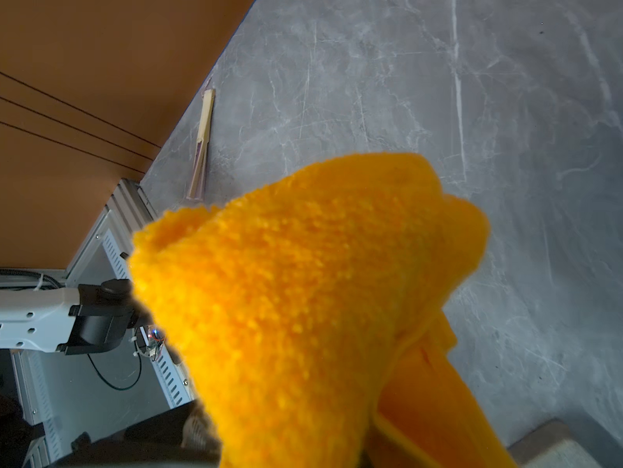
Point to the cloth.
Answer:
[308,291]

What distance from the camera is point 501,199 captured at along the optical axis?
28.9cm

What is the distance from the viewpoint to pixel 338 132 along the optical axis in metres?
0.387

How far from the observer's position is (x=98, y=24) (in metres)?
0.422

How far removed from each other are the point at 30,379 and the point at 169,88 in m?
0.754

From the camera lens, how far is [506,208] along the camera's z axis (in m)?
0.287

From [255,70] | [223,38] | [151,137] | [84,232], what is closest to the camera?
[255,70]

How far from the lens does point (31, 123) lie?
0.451 metres

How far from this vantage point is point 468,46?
32.5 cm

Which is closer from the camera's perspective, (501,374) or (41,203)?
(501,374)

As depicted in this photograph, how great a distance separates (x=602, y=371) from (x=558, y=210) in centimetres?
14.2

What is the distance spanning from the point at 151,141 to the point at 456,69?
612mm

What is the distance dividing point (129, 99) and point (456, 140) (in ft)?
1.953

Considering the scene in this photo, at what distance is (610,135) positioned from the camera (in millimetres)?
258

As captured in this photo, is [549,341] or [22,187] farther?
[22,187]

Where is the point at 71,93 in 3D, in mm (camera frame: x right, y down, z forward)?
(-426, -232, 458)

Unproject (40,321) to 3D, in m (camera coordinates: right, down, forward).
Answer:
(-0.335, 0.101, 0.324)

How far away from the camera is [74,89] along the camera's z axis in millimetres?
456
